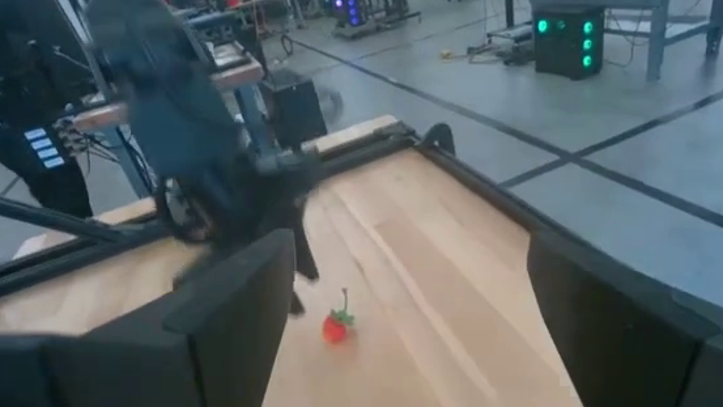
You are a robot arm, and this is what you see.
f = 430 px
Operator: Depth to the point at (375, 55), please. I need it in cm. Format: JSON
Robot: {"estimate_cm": 480.1}
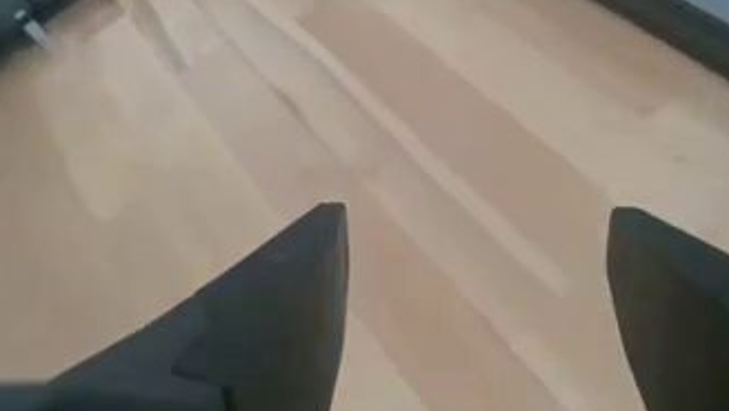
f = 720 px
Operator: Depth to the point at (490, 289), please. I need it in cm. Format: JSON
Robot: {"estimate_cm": 37.1}
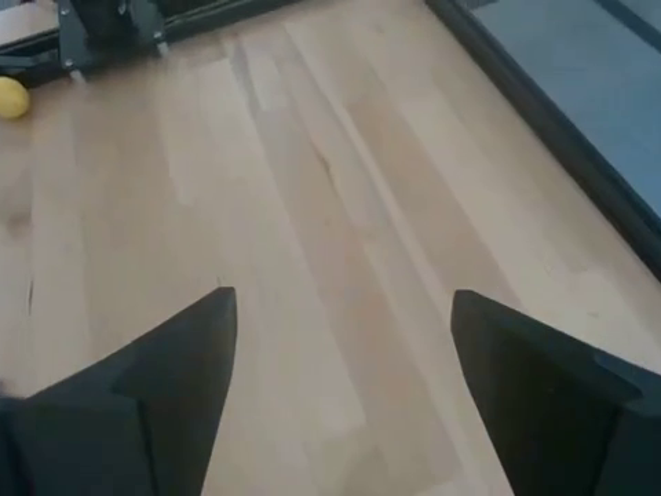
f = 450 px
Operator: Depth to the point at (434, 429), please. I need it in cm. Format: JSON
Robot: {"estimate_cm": 31.0}
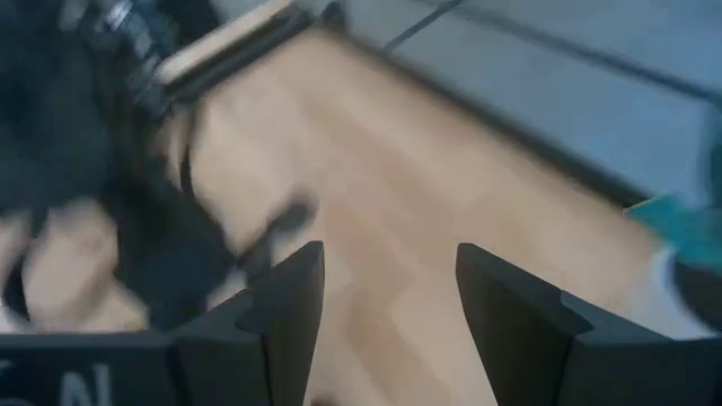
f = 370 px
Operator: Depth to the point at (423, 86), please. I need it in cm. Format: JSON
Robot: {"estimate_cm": 52.1}
